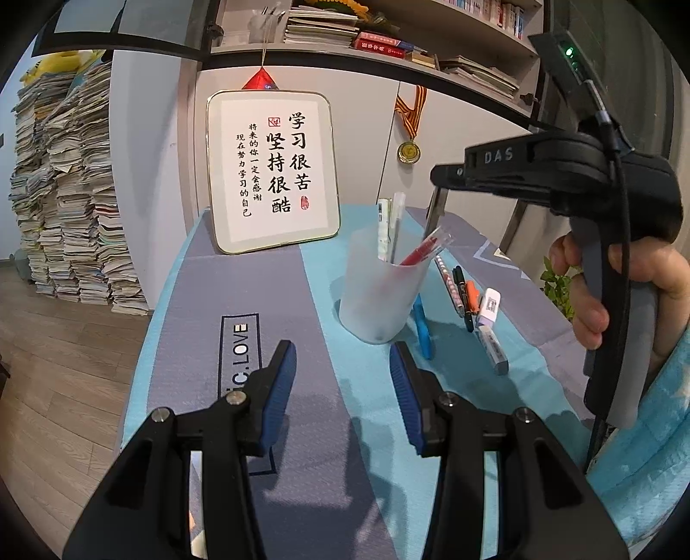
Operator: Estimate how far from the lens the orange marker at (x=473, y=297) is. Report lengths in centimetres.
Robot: Close to 32.4 cm.
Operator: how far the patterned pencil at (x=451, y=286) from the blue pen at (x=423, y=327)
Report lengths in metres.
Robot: 0.103 m
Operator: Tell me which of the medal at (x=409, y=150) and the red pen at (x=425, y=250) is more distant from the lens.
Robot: The medal is deeper.
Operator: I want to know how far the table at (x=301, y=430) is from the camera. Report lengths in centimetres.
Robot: I'd estimate 17.1 cm.
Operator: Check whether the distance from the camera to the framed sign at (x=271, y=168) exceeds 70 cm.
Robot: Nope
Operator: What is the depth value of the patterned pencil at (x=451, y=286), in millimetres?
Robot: Around 341 mm.
